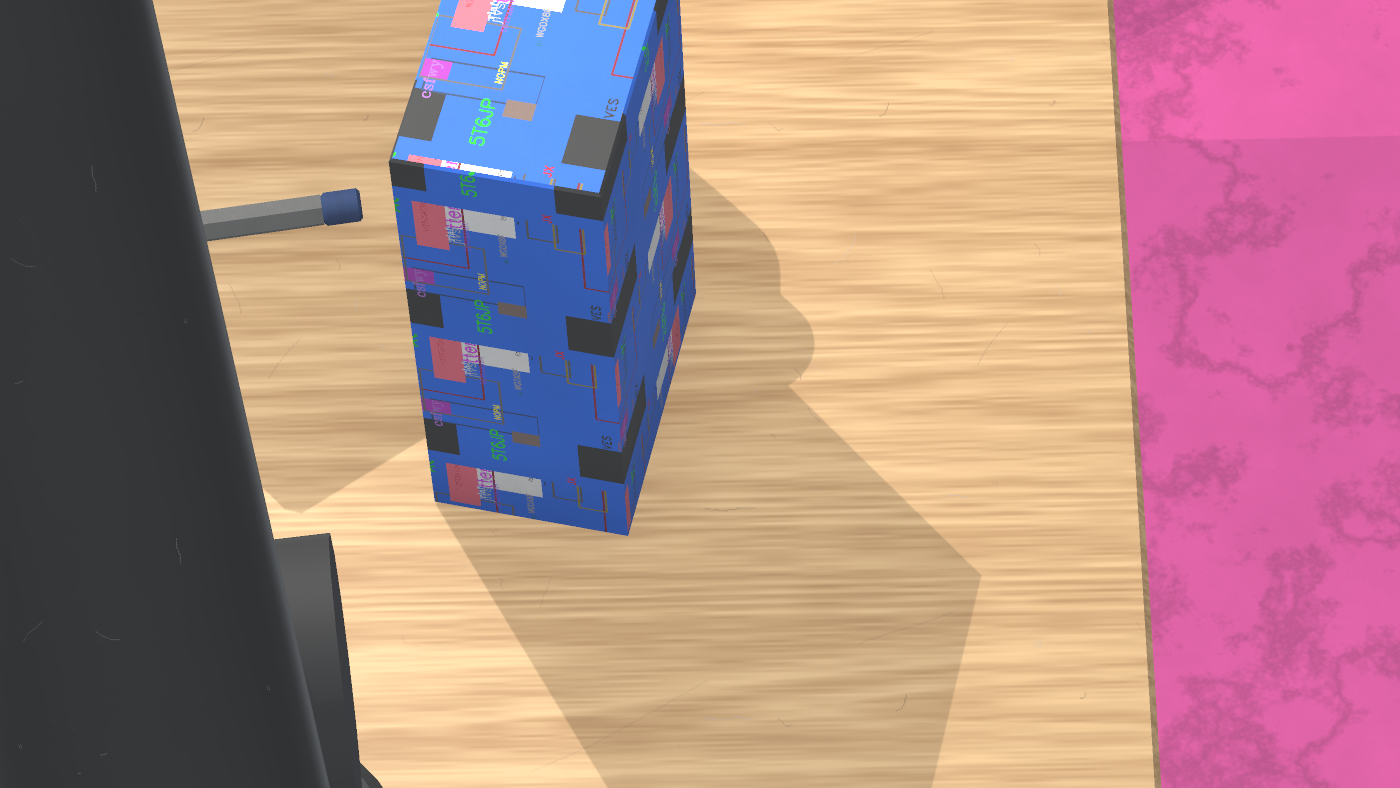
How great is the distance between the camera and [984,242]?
1.561 metres

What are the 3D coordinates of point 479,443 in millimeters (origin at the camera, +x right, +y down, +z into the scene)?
(-63, 14, 1482)

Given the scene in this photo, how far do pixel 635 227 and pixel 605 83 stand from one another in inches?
2.19

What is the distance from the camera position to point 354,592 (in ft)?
4.916

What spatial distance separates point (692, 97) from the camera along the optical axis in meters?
1.595

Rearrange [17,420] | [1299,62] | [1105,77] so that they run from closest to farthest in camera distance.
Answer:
1. [17,420]
2. [1105,77]
3. [1299,62]

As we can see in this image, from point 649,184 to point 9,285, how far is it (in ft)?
1.881

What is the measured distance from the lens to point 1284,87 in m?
2.622

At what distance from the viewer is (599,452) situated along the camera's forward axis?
147.1 cm

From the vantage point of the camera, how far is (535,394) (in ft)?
4.769

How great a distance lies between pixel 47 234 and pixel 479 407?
593 millimetres

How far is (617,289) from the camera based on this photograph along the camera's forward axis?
1.416 m

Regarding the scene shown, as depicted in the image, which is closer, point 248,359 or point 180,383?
point 180,383

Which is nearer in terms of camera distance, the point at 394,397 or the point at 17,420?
the point at 17,420

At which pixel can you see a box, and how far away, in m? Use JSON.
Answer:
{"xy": [546, 250], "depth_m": 1.393}

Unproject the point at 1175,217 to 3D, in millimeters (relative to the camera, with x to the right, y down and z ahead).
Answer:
(237, -88, 2579)

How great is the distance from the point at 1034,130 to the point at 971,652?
18.8 centimetres

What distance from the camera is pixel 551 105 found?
138.3 cm
